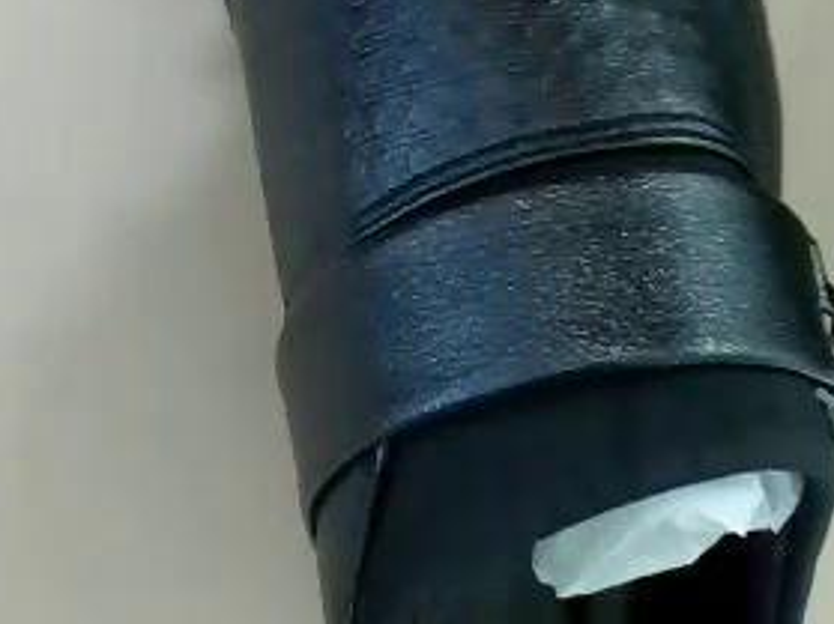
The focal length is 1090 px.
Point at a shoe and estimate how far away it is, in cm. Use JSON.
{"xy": [566, 320], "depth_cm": 11.2}
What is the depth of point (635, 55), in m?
0.119
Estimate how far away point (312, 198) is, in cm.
13.1
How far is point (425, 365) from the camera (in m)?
0.116
